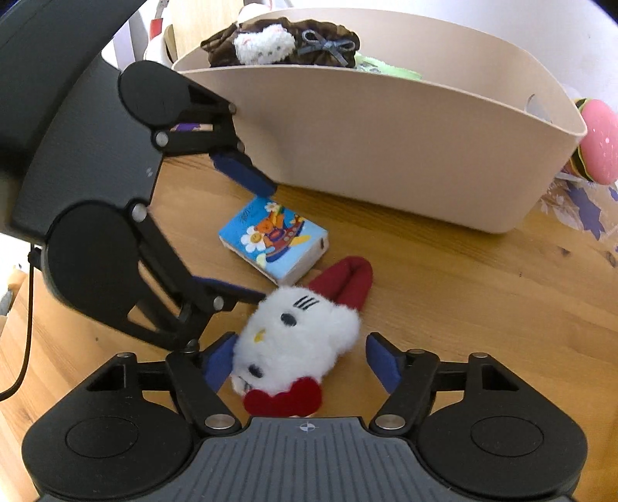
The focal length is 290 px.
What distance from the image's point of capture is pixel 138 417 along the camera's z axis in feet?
0.17

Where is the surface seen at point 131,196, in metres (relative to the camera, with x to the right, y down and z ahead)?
(-0.069, -0.028, 0.090)

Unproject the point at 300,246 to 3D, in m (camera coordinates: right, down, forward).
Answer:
(-0.009, -0.015, 0.173)

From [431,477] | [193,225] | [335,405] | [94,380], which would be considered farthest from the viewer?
[193,225]

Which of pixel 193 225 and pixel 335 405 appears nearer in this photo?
pixel 335 405

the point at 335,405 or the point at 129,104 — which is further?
the point at 335,405

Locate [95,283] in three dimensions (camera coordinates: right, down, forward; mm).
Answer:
(-76, 4, 79)

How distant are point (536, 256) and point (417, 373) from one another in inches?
6.11

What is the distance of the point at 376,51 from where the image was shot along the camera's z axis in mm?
203

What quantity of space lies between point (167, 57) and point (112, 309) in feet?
1.33

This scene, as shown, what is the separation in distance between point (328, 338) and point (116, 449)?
0.09 metres

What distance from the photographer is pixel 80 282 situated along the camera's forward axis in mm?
73

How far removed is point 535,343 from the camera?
0.439 ft

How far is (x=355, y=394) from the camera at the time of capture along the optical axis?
141 mm

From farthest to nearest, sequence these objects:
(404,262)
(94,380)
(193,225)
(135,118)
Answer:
1. (193,225)
2. (404,262)
3. (135,118)
4. (94,380)

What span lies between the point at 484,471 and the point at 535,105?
0.26m

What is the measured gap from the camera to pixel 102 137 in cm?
7.6

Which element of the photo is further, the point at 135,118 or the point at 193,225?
the point at 193,225

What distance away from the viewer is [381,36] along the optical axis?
7.37 inches

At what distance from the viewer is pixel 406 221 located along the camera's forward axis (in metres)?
0.19

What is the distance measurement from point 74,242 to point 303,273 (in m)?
0.13

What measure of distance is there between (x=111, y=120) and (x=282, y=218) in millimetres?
123

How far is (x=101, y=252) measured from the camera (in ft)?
0.26
